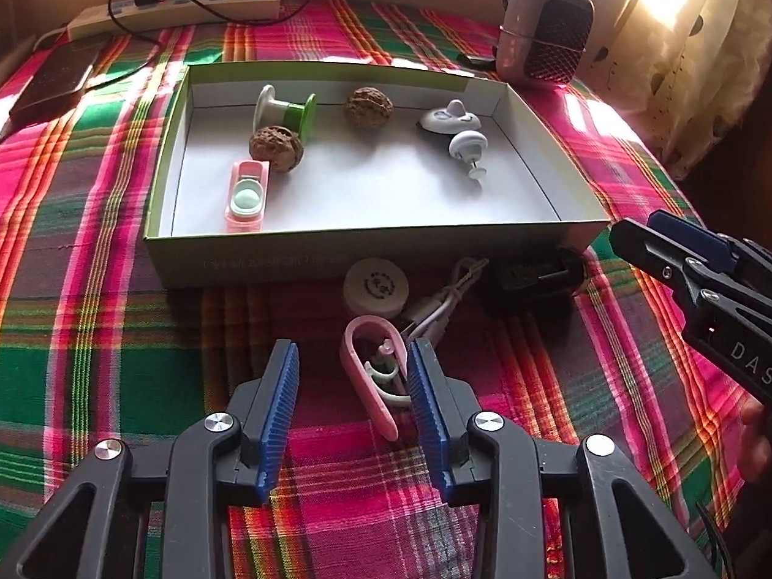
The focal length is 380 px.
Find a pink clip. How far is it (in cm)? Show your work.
Location: (250, 175)
Endpoints: (227, 194), (265, 199)
Size in the image = √((265 − 227)² + (199 − 194)²) = 38 px
Actual size ≈ 1.7 cm
Depth = focal length × actual size ÷ size in the image = 380 × 1.7 ÷ 38 = 17.0 cm
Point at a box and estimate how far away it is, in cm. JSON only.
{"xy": [386, 192], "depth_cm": 21.1}
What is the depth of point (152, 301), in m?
0.150
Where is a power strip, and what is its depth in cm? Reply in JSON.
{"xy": [247, 1], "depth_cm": 33.5}
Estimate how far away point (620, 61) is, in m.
0.563
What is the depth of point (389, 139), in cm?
24.2
